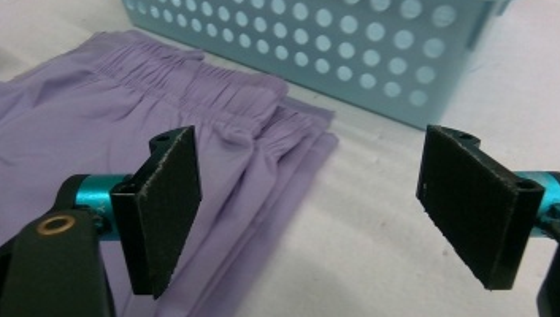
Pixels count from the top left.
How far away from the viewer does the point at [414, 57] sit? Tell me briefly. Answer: The point at [414, 57] appears at a camera distance of 17.4 cm.
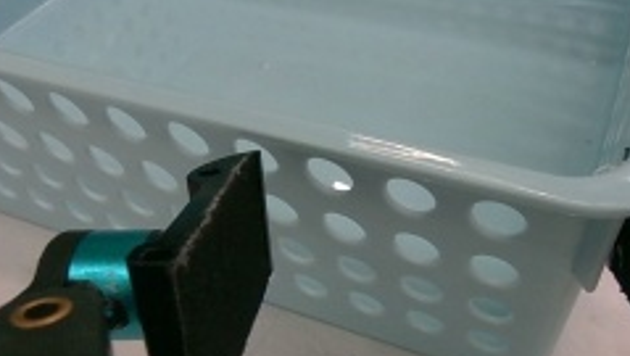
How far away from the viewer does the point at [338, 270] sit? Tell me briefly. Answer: The point at [338, 270] appears at a camera distance of 12.6 cm.
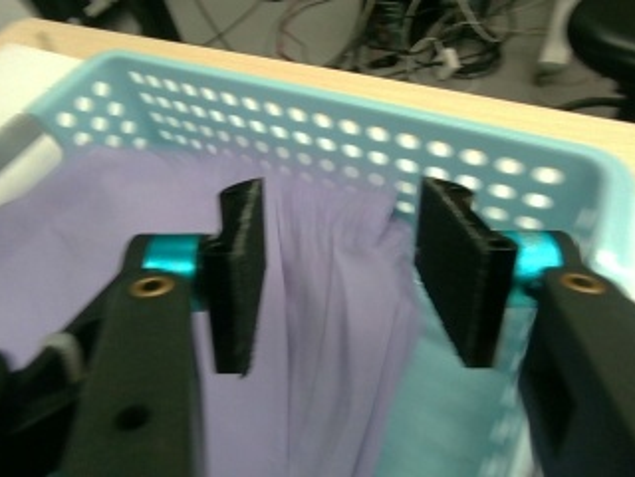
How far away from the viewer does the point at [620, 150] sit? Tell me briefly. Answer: The point at [620, 150] appears at a camera distance of 28.5 cm.
